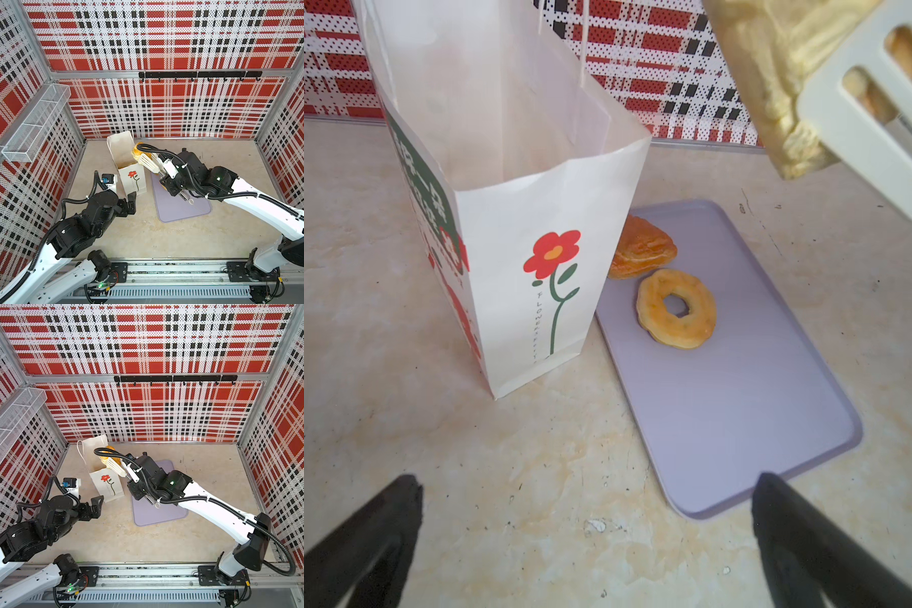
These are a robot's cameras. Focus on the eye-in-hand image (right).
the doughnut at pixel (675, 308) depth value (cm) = 45.8
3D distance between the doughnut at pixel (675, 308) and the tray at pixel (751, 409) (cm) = 14.2
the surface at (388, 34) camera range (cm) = 23.5
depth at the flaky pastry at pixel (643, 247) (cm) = 45.4
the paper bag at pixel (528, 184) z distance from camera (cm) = 15.3
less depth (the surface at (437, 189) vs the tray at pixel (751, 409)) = surface at (437, 189)
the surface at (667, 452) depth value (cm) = 36.6
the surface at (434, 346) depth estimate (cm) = 36.7
